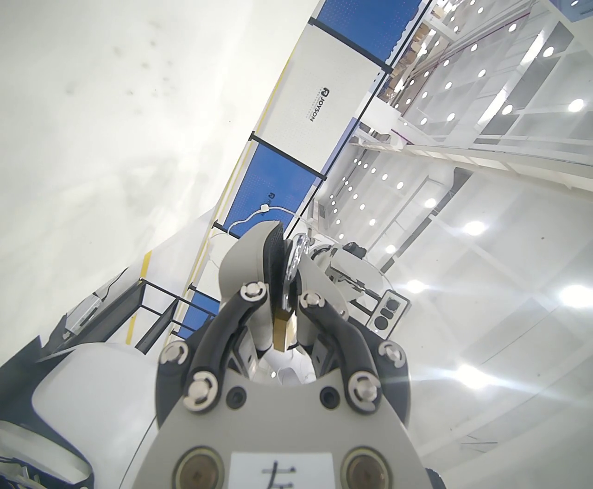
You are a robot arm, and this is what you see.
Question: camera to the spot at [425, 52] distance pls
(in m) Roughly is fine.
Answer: about 9.5 m

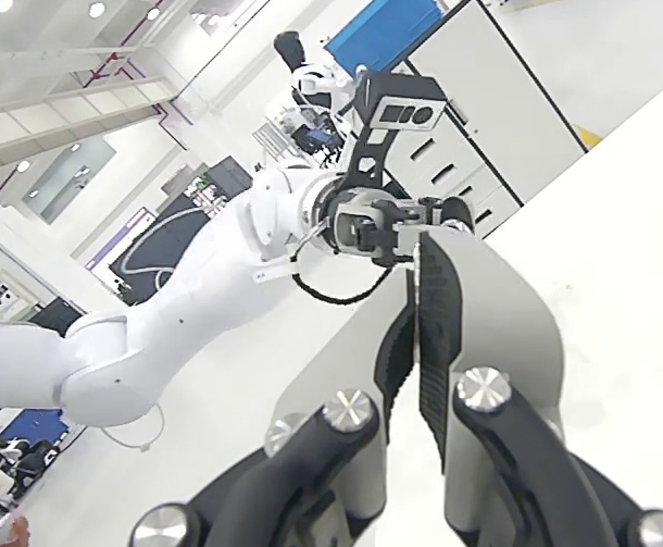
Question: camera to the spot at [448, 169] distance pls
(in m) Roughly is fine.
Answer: about 2.2 m

